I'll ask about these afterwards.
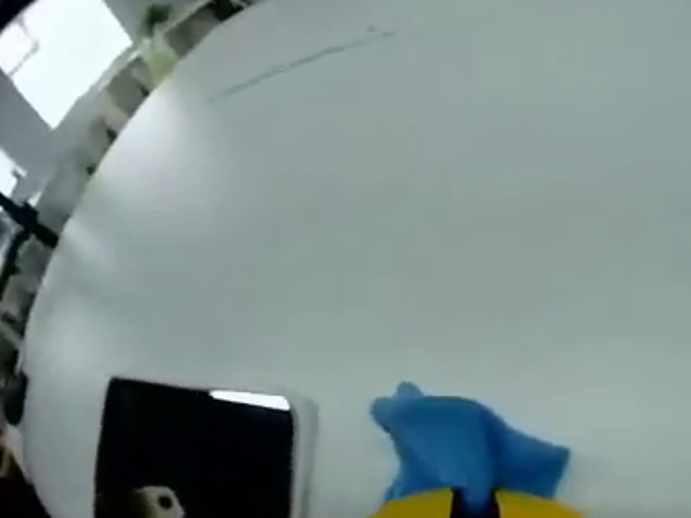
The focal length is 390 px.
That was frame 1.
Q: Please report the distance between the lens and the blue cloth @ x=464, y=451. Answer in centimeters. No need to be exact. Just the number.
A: 10
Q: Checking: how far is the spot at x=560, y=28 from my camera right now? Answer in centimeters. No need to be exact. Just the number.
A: 28
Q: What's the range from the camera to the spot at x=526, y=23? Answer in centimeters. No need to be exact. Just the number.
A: 31
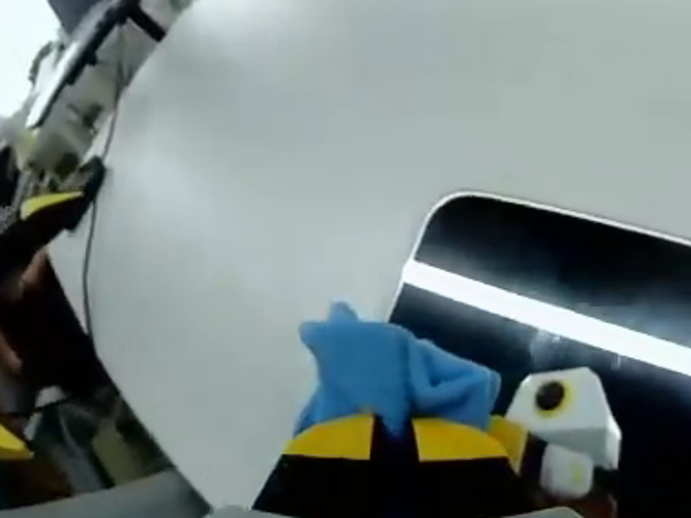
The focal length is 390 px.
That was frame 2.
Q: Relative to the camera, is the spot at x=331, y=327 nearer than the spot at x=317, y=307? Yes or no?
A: yes
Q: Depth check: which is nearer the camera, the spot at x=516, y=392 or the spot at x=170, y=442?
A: spot at x=516, y=392
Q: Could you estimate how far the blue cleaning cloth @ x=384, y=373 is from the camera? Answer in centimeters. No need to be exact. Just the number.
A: 11
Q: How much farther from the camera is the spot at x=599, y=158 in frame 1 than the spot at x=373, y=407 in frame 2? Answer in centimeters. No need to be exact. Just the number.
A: 8
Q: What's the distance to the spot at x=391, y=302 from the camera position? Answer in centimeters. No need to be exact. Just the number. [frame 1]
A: 20
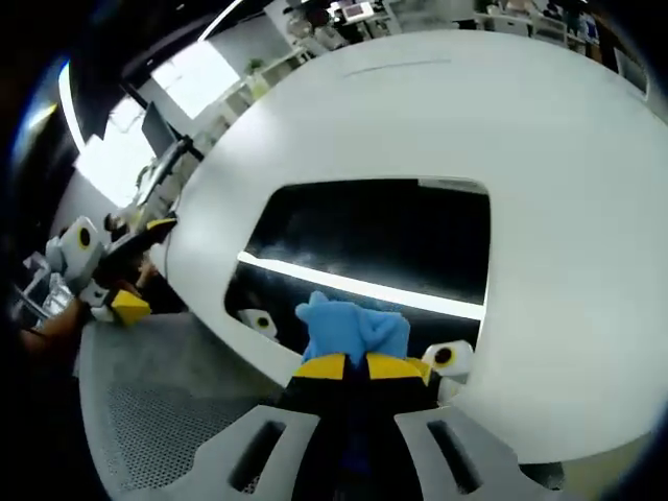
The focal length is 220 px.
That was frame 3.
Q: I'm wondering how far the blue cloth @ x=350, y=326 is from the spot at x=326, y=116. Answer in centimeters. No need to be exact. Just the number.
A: 33
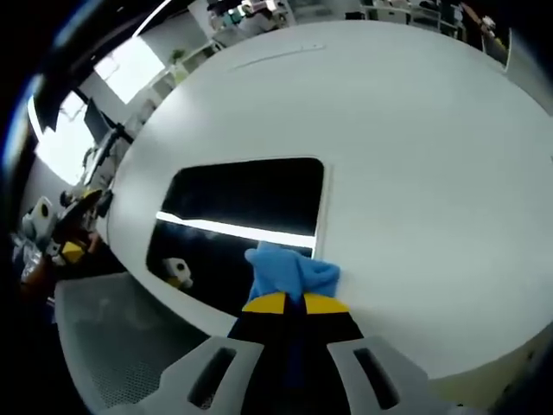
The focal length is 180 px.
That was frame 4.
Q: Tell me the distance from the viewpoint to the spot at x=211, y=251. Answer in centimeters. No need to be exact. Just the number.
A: 17
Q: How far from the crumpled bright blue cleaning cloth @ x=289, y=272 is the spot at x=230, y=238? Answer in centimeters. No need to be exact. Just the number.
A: 8
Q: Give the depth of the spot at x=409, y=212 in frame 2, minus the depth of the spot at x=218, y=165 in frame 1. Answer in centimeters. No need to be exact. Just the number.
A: -22
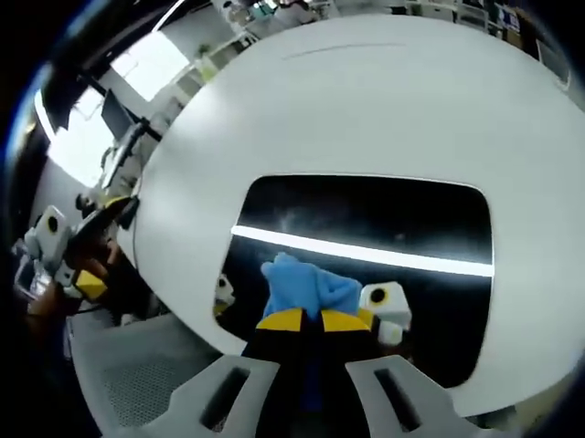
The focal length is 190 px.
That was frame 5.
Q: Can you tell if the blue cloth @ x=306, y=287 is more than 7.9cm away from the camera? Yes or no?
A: yes
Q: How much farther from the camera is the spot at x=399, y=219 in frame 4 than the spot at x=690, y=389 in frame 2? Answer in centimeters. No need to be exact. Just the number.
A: 5
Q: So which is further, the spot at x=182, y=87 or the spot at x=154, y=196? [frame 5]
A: spot at x=182, y=87
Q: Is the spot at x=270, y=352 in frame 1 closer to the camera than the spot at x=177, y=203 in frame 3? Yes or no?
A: yes
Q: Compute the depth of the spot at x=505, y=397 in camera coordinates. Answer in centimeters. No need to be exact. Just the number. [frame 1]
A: 15
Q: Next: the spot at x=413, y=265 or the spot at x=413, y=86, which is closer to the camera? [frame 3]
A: spot at x=413, y=265
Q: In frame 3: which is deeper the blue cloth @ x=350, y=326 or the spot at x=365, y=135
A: spot at x=365, y=135
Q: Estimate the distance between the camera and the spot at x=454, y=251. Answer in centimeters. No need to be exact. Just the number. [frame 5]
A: 10
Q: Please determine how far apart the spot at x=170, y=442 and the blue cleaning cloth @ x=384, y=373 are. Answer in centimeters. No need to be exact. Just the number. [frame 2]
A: 16
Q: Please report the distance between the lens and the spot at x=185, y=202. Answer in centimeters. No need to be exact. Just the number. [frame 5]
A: 25
